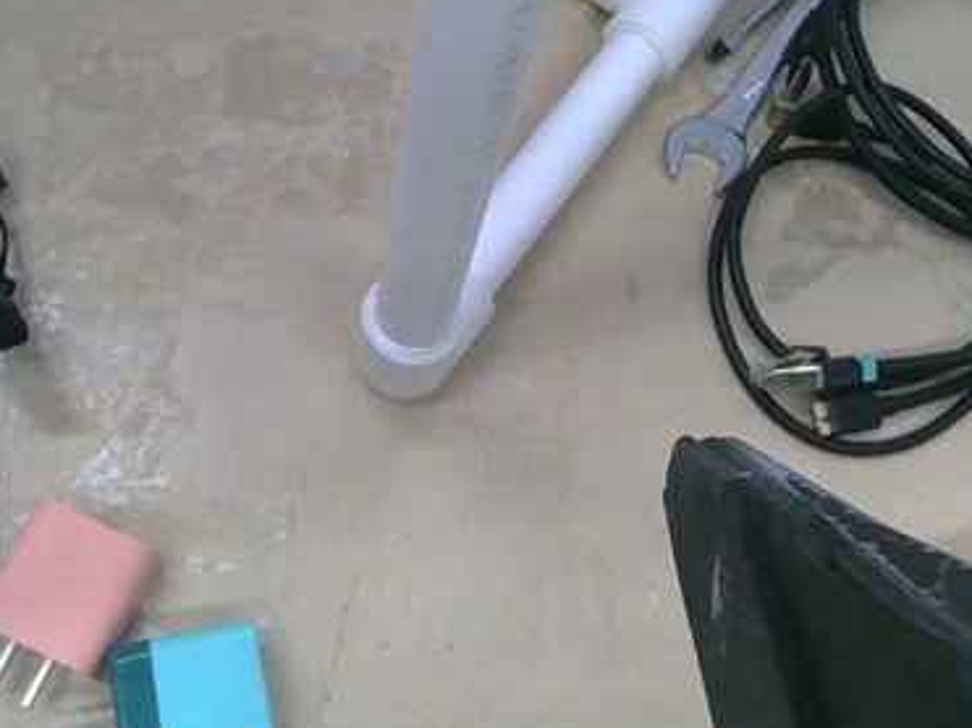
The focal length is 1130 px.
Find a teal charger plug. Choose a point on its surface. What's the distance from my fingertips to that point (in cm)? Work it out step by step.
Where the fingertips would meet: pixel (346, 457), depth ≈ 14.8 cm
Teal charger plug: pixel (192, 713), depth ≈ 32.6 cm
Ahead = object depth - fingertip depth = 32.6 - 14.8 = 17.8 cm
Right of the fingertips ≈ -5.5 cm
Down from the fingertips ≈ 10.4 cm
Total distance = √(ahead² + right² + down²) = √(17.8² + (-5.5)² + 10.4²) = 21.3 cm
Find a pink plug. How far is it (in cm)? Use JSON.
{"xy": [61, 600], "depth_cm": 33.5}
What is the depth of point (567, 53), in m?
0.468
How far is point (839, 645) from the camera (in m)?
0.105
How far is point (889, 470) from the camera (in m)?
0.407
